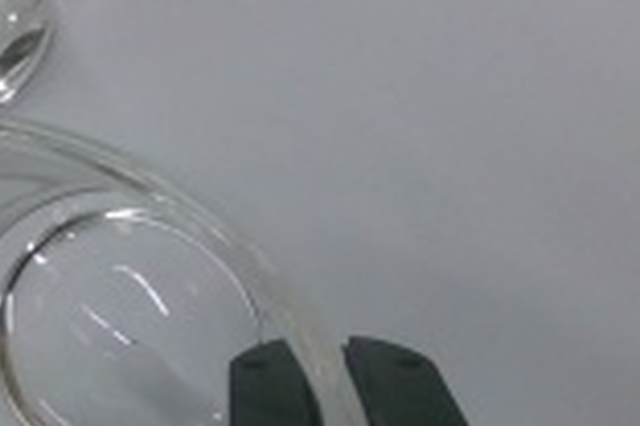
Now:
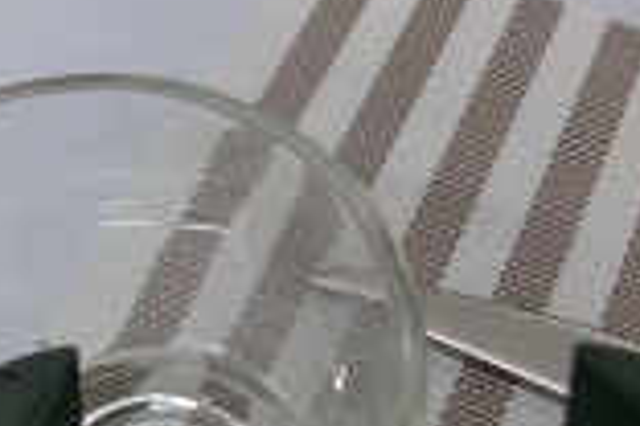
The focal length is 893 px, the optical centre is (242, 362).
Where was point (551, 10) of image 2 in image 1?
out of view
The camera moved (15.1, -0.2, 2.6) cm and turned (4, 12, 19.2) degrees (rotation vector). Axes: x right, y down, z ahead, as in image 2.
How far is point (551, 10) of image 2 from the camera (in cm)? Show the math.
Same point in image 1: out of view, so can't triangulate
Depth: about 22.2 cm
